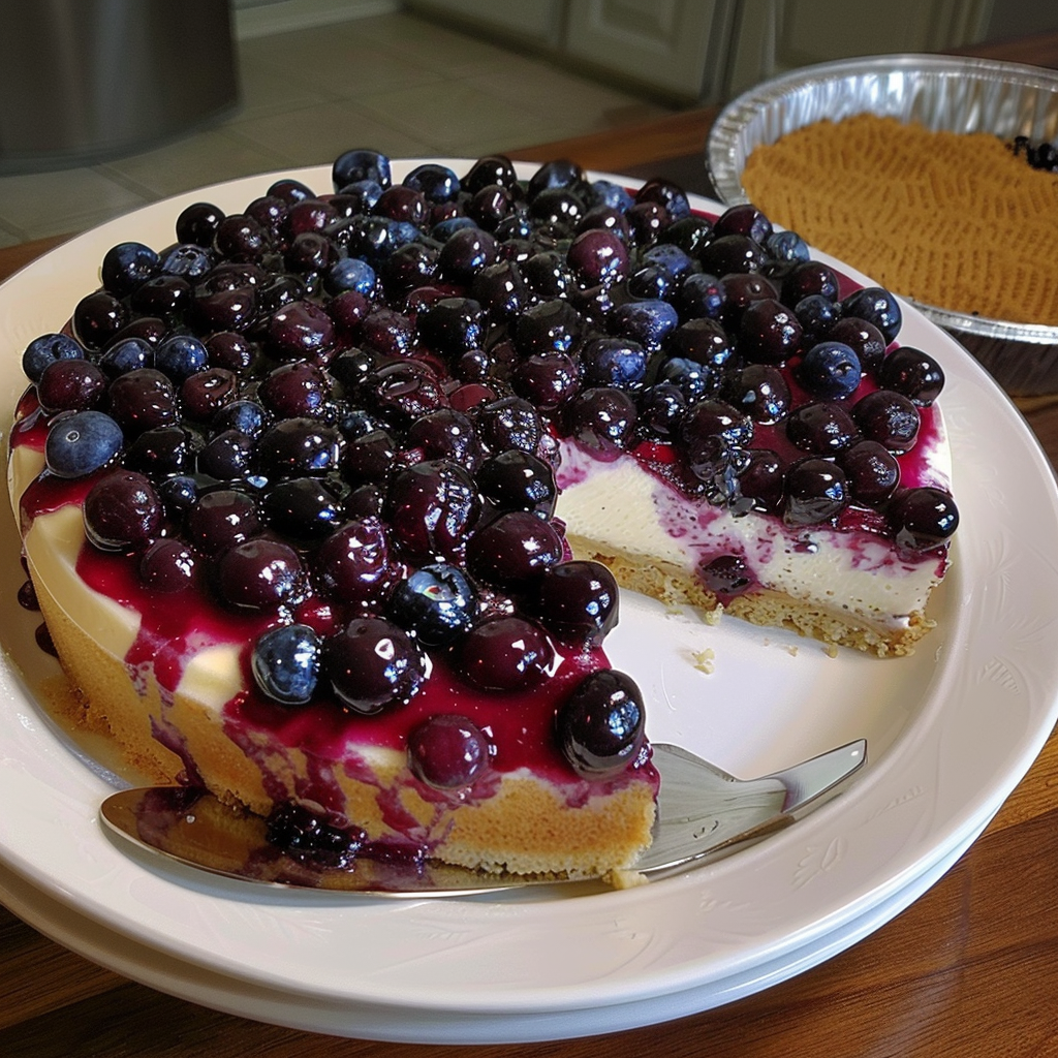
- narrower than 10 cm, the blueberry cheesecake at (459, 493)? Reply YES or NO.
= NO
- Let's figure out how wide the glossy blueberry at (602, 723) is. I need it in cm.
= 1.7
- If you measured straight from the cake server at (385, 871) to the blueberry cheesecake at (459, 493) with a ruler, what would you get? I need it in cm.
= 7.9
